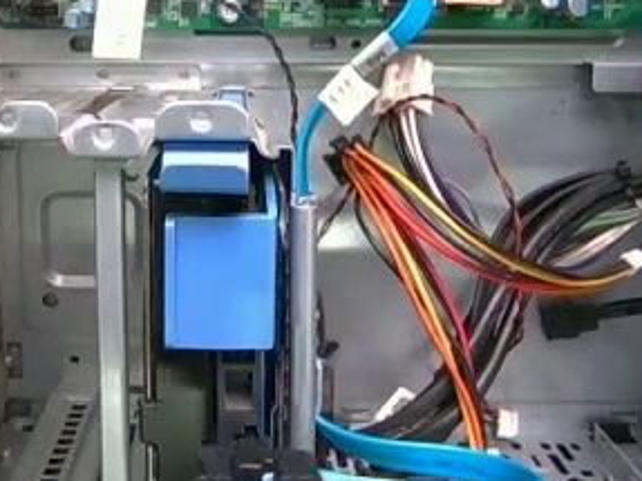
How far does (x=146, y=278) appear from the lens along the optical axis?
0.571ft

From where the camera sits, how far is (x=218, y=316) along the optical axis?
6.77 inches

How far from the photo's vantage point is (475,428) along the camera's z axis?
10.66 inches

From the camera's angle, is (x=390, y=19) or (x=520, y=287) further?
(x=390, y=19)

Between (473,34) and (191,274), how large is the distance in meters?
0.180

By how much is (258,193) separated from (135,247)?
0.027 m

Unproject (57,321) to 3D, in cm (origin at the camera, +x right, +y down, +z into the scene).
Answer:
(-10.0, 3.1, 33.0)

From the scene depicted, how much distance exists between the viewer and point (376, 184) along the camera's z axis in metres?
0.264

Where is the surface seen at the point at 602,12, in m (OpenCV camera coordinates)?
(0.095, -0.078, 0.307)

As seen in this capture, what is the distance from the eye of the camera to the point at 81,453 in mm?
283

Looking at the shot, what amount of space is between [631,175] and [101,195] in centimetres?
17.6

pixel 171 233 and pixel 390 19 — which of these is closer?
pixel 171 233

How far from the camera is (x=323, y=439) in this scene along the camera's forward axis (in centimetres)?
24.1

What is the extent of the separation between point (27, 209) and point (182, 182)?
179 millimetres

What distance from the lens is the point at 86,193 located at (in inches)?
12.60

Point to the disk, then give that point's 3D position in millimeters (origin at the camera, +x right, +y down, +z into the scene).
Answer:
[222,274], at (-19, 6, 170)

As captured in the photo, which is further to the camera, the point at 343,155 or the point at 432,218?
the point at 343,155

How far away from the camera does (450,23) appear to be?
0.303 metres

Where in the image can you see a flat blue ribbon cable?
(426, 466)
